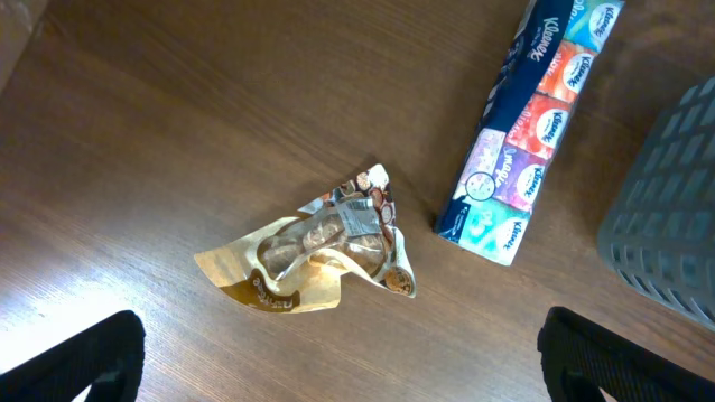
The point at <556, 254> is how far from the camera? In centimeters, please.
38.8 centimeters.
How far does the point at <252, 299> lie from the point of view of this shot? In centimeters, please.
35.3 centimeters.
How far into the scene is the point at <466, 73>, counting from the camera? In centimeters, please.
39.6 centimeters.
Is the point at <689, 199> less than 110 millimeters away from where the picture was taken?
No.
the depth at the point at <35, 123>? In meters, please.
0.421 meters.
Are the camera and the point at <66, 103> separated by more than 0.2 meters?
Yes.
